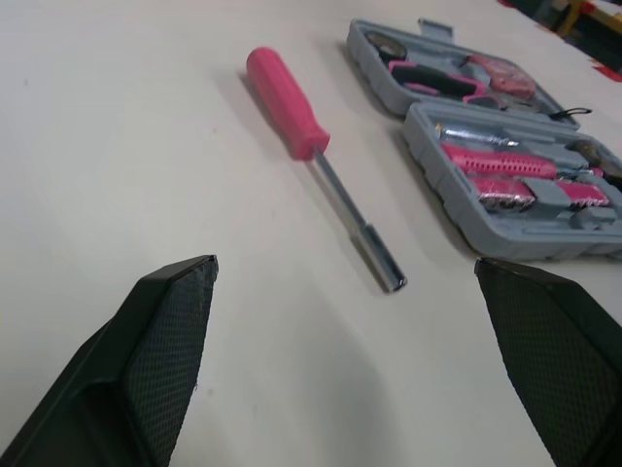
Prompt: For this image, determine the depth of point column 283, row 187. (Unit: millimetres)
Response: Its depth is about 182 millimetres.

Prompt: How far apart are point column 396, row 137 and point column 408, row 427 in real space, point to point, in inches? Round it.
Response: My estimate is 7 inches.

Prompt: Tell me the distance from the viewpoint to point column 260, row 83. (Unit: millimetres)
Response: Approximately 226 millimetres.

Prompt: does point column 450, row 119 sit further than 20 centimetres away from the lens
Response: yes

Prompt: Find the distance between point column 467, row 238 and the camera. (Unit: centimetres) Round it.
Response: Point column 467, row 238 sits about 20 centimetres away.

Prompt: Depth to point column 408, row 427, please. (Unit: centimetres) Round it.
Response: I'd estimate 13 centimetres.

